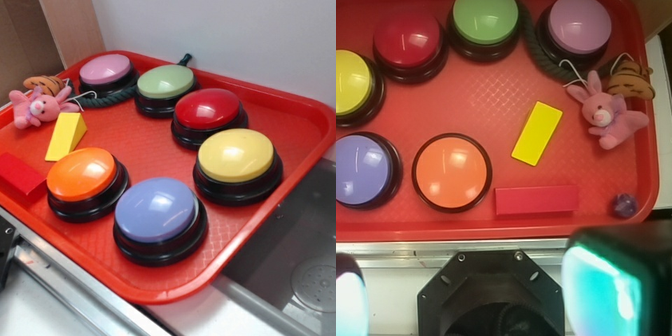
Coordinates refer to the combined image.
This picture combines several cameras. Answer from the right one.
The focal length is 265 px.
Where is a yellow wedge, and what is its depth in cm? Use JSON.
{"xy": [536, 133], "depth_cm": 28.4}
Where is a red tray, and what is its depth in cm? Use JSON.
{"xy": [481, 220], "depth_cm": 29.1}
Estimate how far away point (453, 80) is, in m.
0.30
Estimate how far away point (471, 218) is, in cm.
29.1
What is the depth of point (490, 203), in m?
0.29
